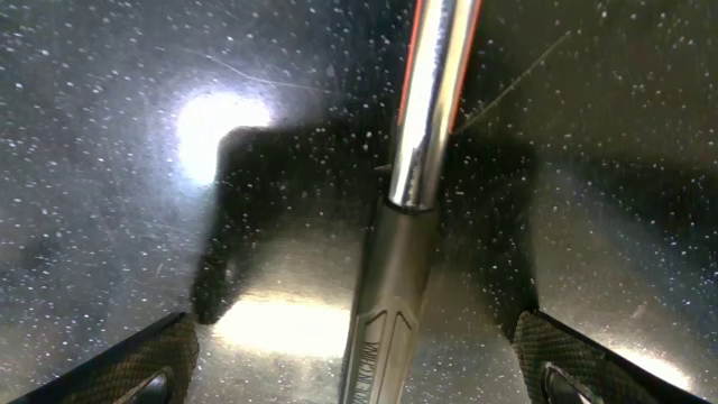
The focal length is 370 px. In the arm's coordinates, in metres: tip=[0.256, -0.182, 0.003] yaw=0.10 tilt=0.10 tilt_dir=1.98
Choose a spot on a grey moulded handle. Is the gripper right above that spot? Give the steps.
Grey moulded handle: pixel (393, 293)
Going straight down, the gripper lands at: (358, 318)
Error right in the image ≈ 0.008 m
Error up in the image ≈ 0.011 m
Image right, in the arm's axes = (cos(yaw), sin(yaw)) = (cos(0.10), sin(0.10)) = (0.995, 0.100)
Image up, in the arm's axes = (-sin(yaw), cos(yaw)) = (-0.100, 0.995)
Move = error right * image right + error up * image up = 0.008 * (0.995, 0.100) + 0.011 * (-0.100, 0.995) = (0.007, 0.012) m
New position = tip + move = (0.256, -0.182) + (0.007, 0.012) = (0.263, -0.170) m
Distance to move = sqrt(0.007^2 + 0.012^2) = 0.014 m
Lined up (within 0.02 m)? 0.014 < 0.02, so yes
